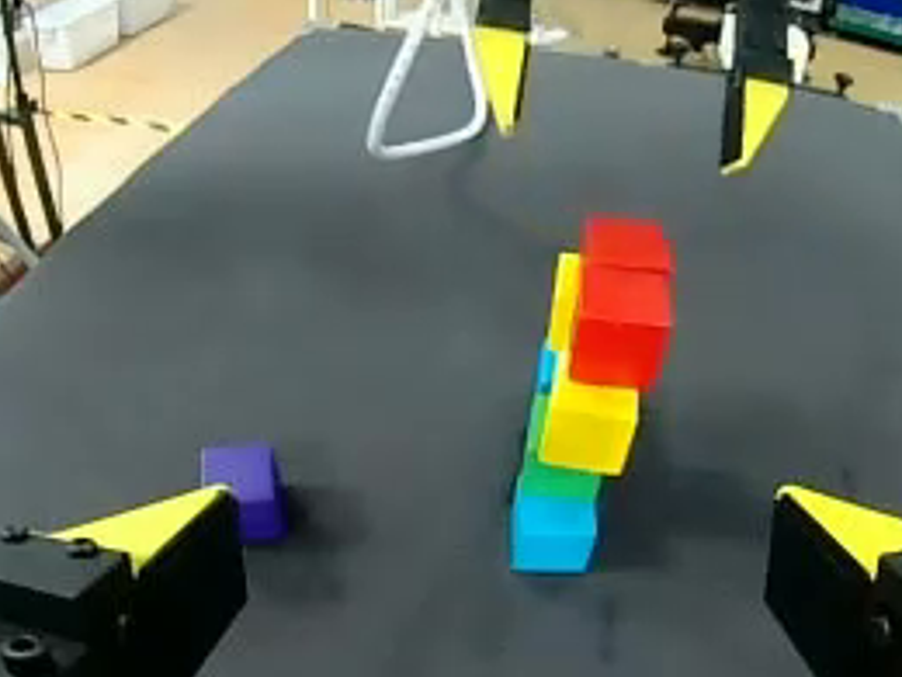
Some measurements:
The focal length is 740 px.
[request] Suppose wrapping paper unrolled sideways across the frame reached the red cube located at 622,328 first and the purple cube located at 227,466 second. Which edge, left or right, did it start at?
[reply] right
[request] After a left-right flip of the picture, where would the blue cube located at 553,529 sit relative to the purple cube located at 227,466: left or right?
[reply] left
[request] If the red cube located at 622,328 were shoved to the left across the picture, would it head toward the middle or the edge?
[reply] the middle
